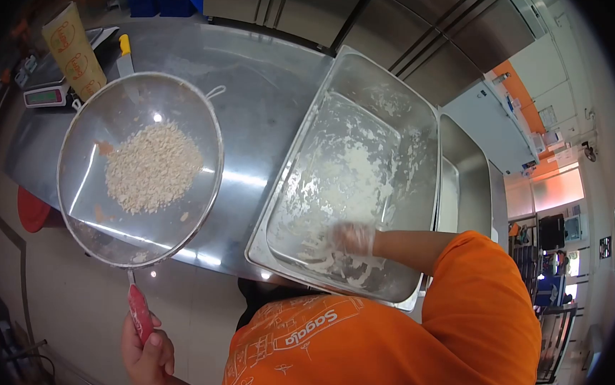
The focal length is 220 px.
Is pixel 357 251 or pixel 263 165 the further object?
pixel 263 165

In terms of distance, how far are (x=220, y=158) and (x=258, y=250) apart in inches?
5.18

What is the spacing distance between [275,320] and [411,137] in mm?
577

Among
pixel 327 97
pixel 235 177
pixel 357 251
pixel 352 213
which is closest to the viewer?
pixel 357 251

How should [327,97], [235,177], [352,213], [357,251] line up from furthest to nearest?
1. [327,97]
2. [352,213]
3. [235,177]
4. [357,251]

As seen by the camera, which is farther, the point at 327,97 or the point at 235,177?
the point at 327,97

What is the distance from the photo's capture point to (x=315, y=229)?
470 mm

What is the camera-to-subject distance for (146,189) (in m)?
0.216

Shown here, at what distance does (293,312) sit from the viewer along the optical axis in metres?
0.299

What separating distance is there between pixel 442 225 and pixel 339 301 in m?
0.610

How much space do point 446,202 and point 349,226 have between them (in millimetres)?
515

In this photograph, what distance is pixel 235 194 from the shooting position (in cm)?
44.6

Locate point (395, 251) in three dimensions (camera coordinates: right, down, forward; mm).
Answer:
(160, 104, 362)

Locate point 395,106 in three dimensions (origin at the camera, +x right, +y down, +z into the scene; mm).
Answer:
(251, -247, 556)

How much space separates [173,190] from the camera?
229 mm

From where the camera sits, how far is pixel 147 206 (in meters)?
0.215

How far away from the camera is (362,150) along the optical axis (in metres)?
0.568

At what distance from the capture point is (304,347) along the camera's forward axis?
8.39 inches

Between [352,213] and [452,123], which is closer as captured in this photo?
[352,213]

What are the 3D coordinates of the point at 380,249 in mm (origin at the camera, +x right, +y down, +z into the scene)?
(134, 103, 376)

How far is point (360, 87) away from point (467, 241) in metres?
0.480

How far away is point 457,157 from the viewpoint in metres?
0.652

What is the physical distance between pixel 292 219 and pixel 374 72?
0.426 meters
